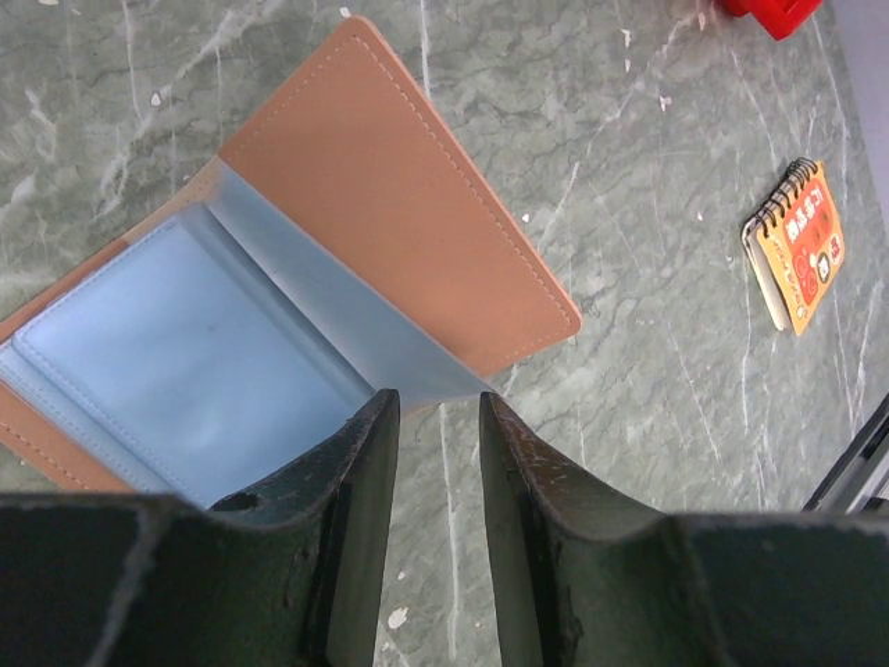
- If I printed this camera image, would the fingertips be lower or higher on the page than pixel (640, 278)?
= lower
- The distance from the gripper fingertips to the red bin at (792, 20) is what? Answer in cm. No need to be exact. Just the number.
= 33
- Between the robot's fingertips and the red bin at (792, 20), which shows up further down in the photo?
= the robot's fingertips
